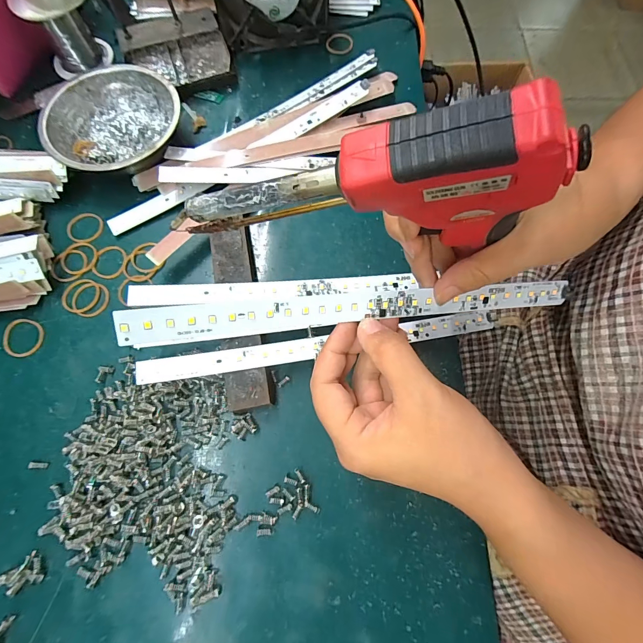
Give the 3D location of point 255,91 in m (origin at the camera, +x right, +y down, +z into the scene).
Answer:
(-0.074, -0.257, 0.383)

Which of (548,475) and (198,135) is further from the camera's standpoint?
(198,135)

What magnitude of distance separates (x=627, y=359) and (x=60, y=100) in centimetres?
51.8

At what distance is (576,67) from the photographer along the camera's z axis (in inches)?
58.40

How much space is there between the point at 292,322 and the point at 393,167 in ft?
0.31

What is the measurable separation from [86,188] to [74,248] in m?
0.07

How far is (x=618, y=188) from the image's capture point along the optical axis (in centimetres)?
19.8

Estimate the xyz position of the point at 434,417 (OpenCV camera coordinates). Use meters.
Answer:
(0.056, 0.047, 0.169)

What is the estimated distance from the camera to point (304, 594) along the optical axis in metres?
0.23

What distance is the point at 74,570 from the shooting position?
0.23 metres

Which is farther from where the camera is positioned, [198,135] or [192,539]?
[198,135]

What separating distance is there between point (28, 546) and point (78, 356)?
13.7 centimetres

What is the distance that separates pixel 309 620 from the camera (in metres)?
0.23

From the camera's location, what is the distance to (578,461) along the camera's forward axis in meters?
0.26

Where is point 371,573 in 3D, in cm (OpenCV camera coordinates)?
(3.5, 17.6, 23.8)

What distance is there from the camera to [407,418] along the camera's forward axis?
0.17 metres

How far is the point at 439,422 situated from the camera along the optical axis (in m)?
0.17

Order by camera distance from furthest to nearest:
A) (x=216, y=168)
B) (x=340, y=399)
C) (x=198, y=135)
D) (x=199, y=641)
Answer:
(x=198, y=135), (x=216, y=168), (x=199, y=641), (x=340, y=399)

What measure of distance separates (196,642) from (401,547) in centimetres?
14.9

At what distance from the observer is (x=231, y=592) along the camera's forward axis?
232mm

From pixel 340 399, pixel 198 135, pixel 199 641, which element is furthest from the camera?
pixel 198 135

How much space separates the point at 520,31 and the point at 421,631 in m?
1.90

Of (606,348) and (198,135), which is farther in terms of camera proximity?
(198,135)
